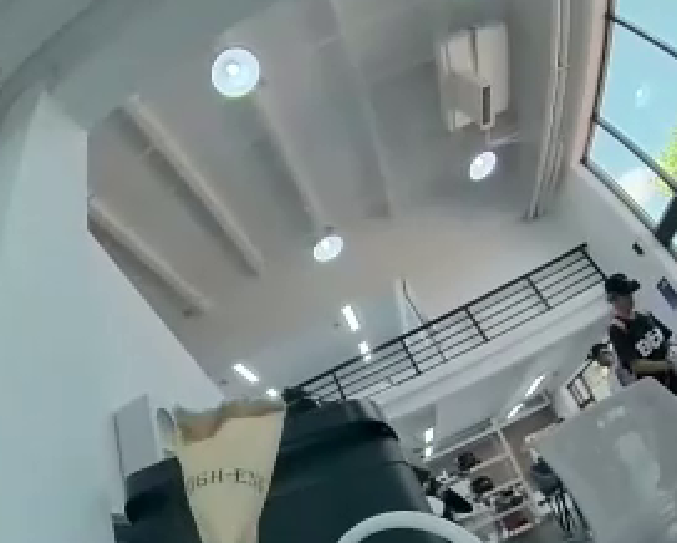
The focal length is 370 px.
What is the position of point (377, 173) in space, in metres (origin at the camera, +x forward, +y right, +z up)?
(5.896, 0.588, 1.457)

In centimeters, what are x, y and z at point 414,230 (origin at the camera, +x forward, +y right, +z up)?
(657.8, 125.2, 68.7)

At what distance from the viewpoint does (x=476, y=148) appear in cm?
604.9

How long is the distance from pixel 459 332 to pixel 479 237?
66.64 inches

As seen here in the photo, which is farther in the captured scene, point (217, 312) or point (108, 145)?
point (217, 312)

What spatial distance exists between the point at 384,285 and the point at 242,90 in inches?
140.15

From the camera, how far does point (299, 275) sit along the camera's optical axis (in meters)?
6.44

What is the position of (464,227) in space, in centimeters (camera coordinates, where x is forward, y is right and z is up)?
(655.2, 207.3, 75.0)

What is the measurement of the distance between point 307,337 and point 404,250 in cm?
213.4

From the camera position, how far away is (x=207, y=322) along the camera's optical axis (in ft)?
20.27

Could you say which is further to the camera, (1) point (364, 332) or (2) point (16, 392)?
(1) point (364, 332)

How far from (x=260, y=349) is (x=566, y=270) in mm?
5029

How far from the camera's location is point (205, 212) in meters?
5.19

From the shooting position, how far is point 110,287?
2654 millimetres

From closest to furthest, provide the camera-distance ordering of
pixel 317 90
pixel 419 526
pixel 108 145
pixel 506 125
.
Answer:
pixel 419 526 < pixel 108 145 < pixel 317 90 < pixel 506 125

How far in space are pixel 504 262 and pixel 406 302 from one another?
164.9cm

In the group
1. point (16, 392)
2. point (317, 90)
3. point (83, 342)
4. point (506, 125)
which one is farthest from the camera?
point (506, 125)

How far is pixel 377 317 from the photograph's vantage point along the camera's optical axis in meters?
6.19

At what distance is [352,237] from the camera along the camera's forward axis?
6571 millimetres

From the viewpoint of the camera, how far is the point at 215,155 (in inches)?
185.47

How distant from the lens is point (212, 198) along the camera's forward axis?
508.4 centimetres

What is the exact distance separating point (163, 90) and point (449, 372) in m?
5.04

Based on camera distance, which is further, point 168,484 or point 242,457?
point 168,484
